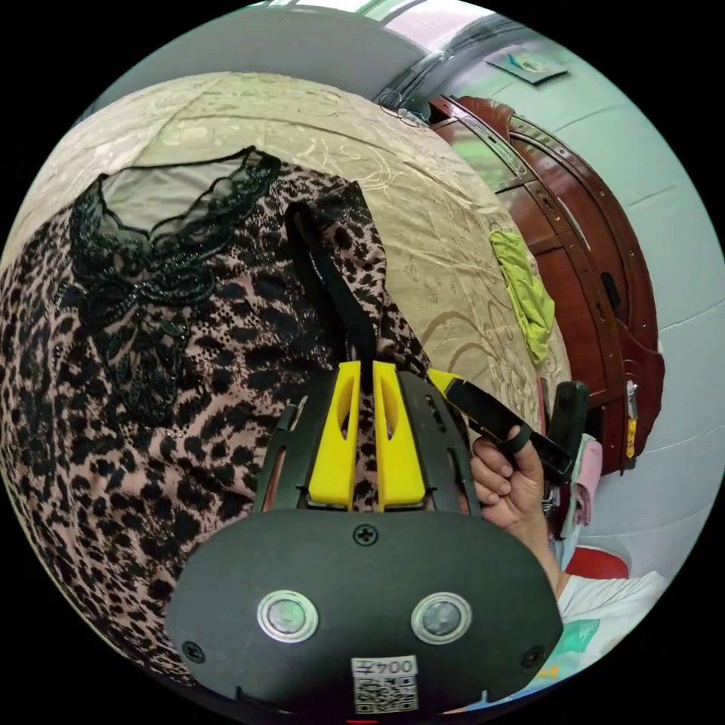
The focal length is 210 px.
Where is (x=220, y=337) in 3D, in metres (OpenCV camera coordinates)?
(-0.128, -0.027, 0.161)

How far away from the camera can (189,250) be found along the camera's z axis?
154mm

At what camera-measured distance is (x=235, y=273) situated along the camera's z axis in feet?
0.585

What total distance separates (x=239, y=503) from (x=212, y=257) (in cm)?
23.7

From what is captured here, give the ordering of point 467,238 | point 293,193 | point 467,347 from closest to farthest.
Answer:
1. point 293,193
2. point 467,347
3. point 467,238

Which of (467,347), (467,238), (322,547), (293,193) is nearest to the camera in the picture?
(322,547)

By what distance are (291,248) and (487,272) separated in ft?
1.983

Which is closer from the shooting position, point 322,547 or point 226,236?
point 322,547

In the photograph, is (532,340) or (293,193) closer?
(293,193)

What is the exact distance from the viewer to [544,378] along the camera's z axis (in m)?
0.622

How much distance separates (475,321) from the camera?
42.1 cm

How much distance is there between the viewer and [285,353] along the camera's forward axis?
0.195 m

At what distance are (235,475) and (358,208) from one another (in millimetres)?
367

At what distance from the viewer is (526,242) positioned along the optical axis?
28.36 inches

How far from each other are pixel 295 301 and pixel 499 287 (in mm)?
675

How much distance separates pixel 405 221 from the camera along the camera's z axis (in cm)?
36.9

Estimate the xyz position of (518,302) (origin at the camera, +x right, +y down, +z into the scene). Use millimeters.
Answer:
(552, -238, 630)

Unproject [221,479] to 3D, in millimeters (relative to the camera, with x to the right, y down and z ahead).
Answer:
(-120, 93, 138)

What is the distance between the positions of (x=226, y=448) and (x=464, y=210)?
3.022ft

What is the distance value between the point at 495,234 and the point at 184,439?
102.0cm

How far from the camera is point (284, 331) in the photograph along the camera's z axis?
0.652 feet

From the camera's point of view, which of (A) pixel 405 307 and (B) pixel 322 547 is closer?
(B) pixel 322 547

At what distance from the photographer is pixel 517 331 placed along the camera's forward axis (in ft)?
1.931
